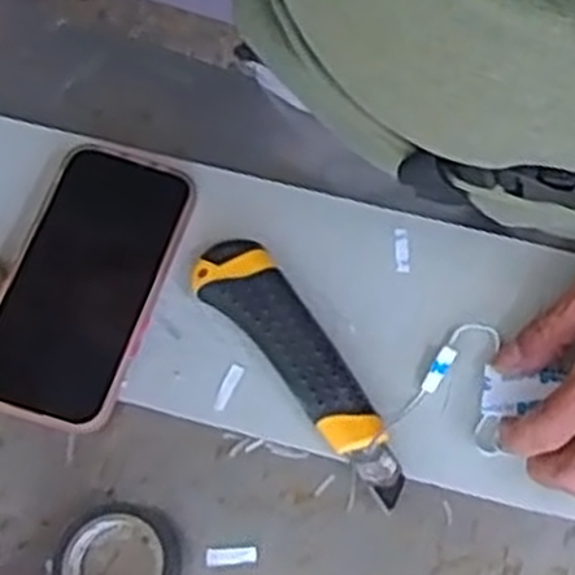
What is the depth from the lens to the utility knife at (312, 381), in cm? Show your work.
Edge pixels: (201, 253), (404, 482)
True size across the view: about 16.0 cm
Size in pixels = sqrt((404 - 201)^2 + (482 - 253)^2) = 306 px
Focal length: about 1000 px
Distance = focal length * true size / size in pixels = 1000 * 16.0 / 306 = 52.3 cm
